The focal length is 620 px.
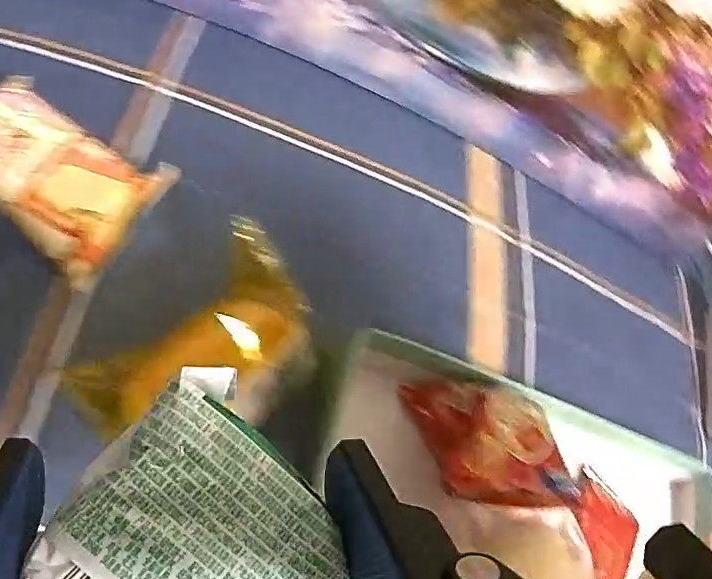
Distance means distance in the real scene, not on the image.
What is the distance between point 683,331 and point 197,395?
46.9 cm

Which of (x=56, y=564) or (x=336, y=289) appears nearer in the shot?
(x=56, y=564)

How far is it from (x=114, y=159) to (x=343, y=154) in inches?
5.73

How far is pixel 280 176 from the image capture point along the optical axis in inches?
12.24

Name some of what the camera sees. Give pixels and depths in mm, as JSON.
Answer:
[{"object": "green-and-white snack packet", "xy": [197, 558], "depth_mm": 89}, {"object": "white tray", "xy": [672, 478], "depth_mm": 369}, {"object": "orange-and-cream packet", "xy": [42, 178], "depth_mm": 210}, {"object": "yellow packet", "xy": [212, 338], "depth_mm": 205}]

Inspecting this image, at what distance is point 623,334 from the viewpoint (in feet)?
1.335

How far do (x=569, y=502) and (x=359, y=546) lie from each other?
0.183 m

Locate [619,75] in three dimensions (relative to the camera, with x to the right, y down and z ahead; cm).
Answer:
(18.1, -13.5, 36.1)

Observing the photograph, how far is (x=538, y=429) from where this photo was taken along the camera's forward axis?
252mm

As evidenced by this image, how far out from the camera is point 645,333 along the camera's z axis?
1.389 ft

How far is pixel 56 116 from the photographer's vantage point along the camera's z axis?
21.9 cm

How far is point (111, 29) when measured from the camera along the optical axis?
0.994ft

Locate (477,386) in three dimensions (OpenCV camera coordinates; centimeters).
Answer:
(5.5, 4.2, 26.6)

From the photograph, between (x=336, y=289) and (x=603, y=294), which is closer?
(x=336, y=289)

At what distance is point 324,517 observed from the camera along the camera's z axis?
10.2cm

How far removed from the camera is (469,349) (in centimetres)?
32.5

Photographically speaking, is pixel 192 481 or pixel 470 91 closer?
pixel 192 481

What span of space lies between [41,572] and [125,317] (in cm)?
16.9
